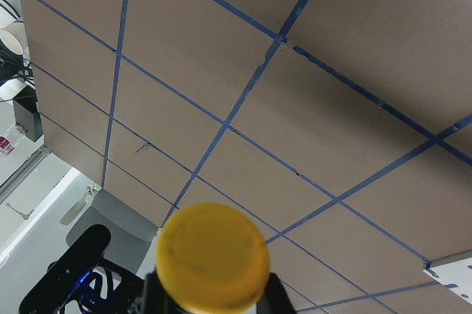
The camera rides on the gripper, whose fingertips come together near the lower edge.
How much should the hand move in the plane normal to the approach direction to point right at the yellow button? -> 1 millimetre to the left, 23 millimetres up
